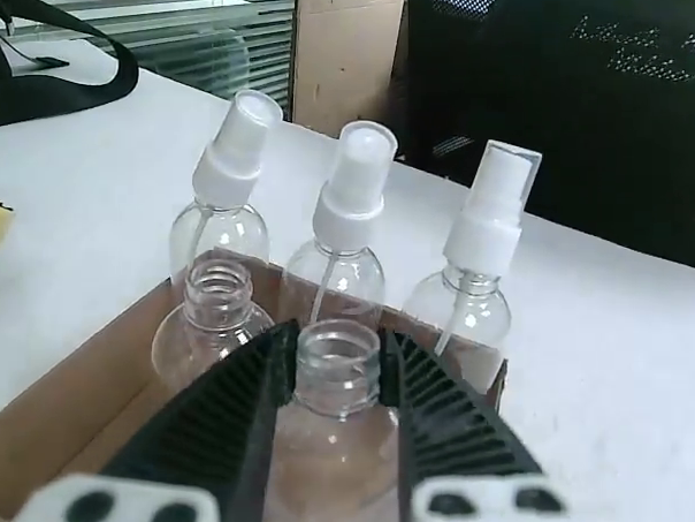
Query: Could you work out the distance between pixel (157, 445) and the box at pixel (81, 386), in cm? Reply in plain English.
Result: The estimated distance from the box at pixel (81, 386) to pixel (157, 445) is 14.5cm.
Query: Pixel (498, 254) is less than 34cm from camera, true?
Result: yes
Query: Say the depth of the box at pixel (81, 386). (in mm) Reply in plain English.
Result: Measured from the camera, the box at pixel (81, 386) is 210mm away.
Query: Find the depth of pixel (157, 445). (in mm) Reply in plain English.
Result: Pixel (157, 445) is at a depth of 87mm.
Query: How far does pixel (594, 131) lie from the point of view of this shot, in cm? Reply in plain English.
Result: The z-distance from the camera to pixel (594, 131) is 50.2cm.
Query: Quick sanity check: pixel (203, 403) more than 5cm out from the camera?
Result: yes
